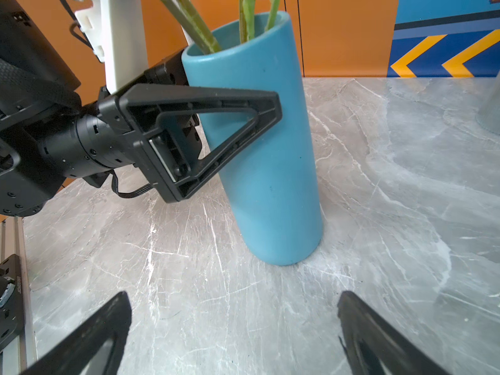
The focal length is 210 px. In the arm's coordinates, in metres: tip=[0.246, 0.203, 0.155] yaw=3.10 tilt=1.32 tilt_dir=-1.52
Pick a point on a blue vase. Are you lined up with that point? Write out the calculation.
Blue vase: at (269, 177)
Spot straight below the gripper: (283, 364)
Offset right in the picture ≈ 0.026 m (as if seen from straight overhead; perspective puts the point's pixel left of the landing spot)
Offset up in the picture ≈ 0.081 m
Picture right, in the arm's axes = (cos(yaw), sin(yaw)) = (cos(3.10), sin(3.10)) = (-0.999, 0.042)
Picture up, in the arm's axes = (-sin(yaw), cos(yaw)) = (-0.042, -0.999)
Move = offset right × picture right + offset up × picture up = 0.026 × (-0.999, 0.042) + 0.081 × (-0.042, -0.999) = (-0.029, -0.080) m
New position = tip + move = (0.246, 0.203) + (-0.029, -0.080) = (0.217, 0.123) m
Distance to move = √((-0.029)² + (-0.080)²) = 0.085 m
Lined up (within 0.02 m)? 0.085 ≥ 0.02, so no
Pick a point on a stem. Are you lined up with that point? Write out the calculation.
Stem: at (269, 27)
Spot straight below the gripper: (283, 364)
Offset right in the picture ≈ 0.046 m (as if seen from straight overhead; perspective puts the point's pixel left of the landing spot)
Offset up in the picture ≈ 0.105 m
Picture right, in the arm's axes = (cos(yaw), sin(yaw)) = (cos(3.10), sin(3.10)) = (-0.999, 0.042)
Picture up, in the arm's axes = (-sin(yaw), cos(yaw)) = (-0.042, -0.999)
Move = offset right × picture right + offset up × picture up = 0.046 × (-0.999, 0.042) + 0.105 × (-0.042, -0.999) = (-0.050, -0.103) m
New position = tip + move = (0.246, 0.203) + (-0.050, -0.103) = (0.196, 0.100) m
Distance to move = √((-0.050)² + (-0.103)²) = 0.114 m
Lined up (within 0.02 m)? 0.114 ≥ 0.02, so no
